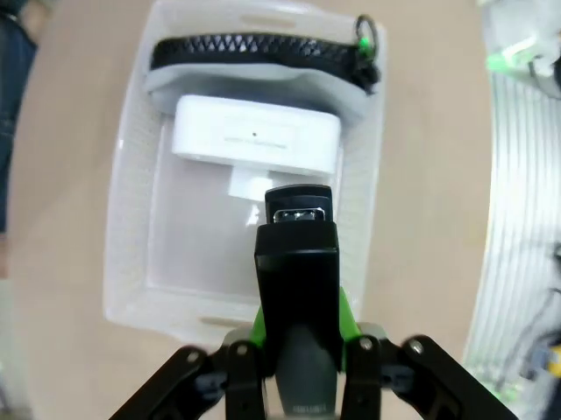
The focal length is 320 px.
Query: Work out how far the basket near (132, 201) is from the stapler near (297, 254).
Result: about 212 millimeters
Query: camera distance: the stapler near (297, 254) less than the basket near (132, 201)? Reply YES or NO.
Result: YES
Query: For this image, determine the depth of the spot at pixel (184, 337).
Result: about 235 millimeters
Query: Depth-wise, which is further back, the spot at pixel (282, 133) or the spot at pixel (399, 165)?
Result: the spot at pixel (399, 165)
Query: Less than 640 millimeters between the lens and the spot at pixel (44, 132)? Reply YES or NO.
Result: YES
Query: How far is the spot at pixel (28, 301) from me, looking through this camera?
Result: about 295 millimeters
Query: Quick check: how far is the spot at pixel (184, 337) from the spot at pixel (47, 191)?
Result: about 236 millimeters
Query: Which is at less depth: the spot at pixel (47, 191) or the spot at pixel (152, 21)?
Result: the spot at pixel (152, 21)
